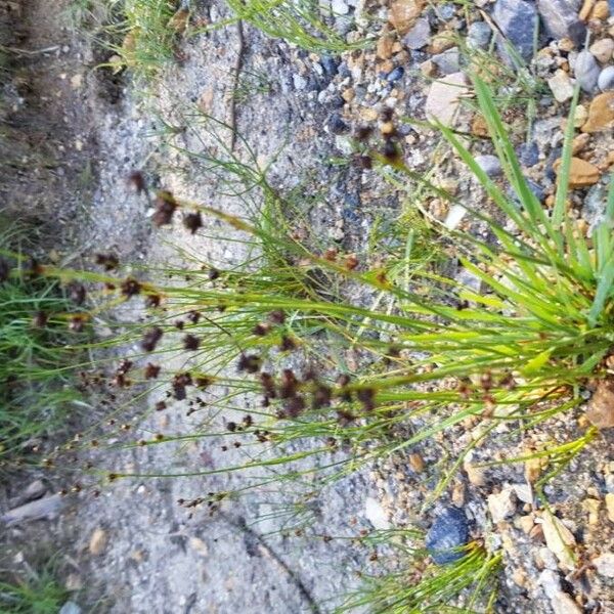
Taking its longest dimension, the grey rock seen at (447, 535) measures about 4 centimeters.
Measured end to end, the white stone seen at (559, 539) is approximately 4 centimeters.
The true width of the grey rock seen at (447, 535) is 3 centimeters.
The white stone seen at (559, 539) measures 2 centimeters across.
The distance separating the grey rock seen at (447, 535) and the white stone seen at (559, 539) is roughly 9 centimeters.
